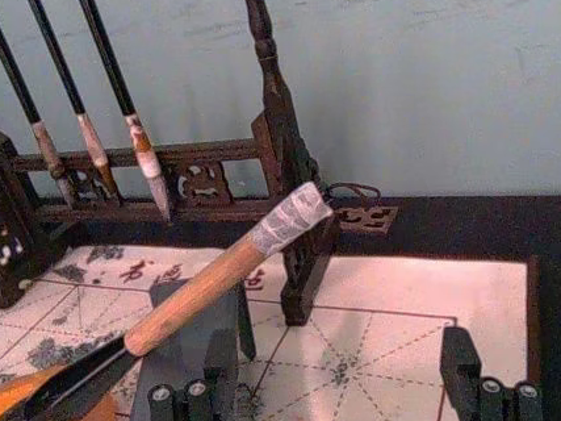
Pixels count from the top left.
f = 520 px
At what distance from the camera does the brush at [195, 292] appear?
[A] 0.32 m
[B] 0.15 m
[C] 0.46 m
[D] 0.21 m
[D]
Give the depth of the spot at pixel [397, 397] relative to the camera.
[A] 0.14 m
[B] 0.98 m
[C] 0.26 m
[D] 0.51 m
[C]
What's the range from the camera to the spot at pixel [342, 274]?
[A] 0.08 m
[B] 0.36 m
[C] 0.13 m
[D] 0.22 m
[B]
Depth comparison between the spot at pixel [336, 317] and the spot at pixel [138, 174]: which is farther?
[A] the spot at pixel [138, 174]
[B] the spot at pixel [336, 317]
[A]
